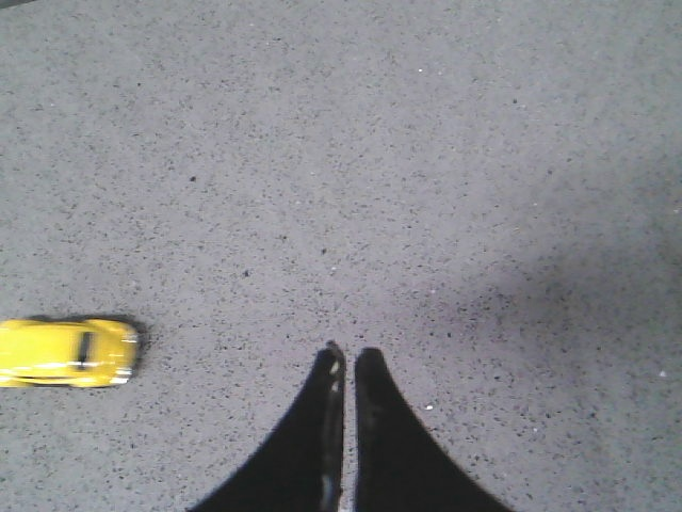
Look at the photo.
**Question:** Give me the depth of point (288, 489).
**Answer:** around 6.6cm

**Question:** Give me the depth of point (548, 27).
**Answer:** around 41.0cm

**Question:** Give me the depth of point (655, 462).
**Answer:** around 31.3cm

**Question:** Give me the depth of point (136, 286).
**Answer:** around 40.0cm

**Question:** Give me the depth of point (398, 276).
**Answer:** around 37.0cm

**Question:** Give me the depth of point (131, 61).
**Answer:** around 46.4cm

